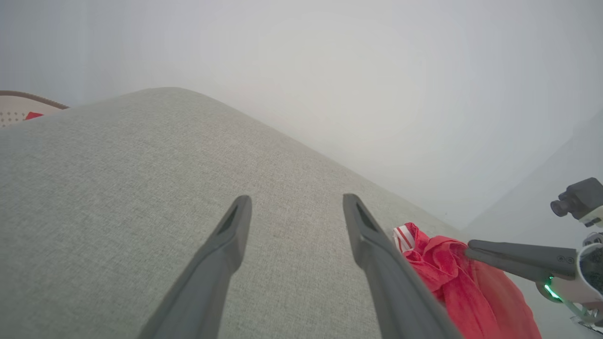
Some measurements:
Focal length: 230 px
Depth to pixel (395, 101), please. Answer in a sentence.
Its depth is about 0.513 m.
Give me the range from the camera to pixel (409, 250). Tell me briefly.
Somewhere near 0.275 m.
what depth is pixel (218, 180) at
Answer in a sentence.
It's 0.272 m away.
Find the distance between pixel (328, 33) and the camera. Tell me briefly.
Somewhere near 0.469 m.
